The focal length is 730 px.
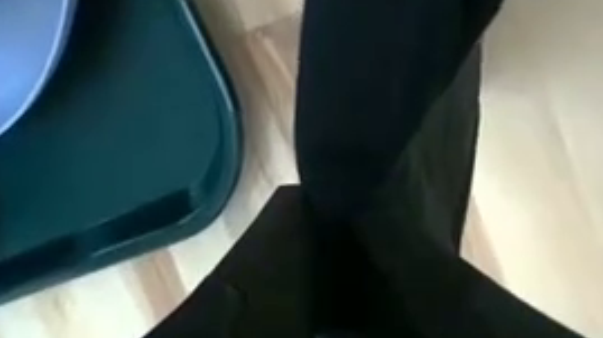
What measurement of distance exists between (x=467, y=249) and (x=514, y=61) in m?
0.089

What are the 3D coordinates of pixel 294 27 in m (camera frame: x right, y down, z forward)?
(-0.003, -0.065, 0.328)

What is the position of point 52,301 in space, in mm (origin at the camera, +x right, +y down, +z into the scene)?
(-160, 84, 468)

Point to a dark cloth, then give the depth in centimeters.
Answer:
(406, 21), 8.9 centimeters

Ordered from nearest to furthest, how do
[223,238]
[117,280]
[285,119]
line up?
[285,119] → [223,238] → [117,280]

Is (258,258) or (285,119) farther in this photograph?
(285,119)

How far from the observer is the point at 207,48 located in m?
0.334

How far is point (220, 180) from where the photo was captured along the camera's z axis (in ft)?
1.161

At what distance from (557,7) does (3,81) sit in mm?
271

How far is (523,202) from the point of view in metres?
0.315

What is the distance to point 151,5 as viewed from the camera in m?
0.350

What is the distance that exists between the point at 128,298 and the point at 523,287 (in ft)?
0.754

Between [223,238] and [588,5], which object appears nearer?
[588,5]

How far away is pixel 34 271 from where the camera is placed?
42.8 cm

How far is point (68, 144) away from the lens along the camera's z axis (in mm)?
406

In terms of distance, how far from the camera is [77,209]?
16.55 inches

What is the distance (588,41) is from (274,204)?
0.723 feet

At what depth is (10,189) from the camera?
435mm
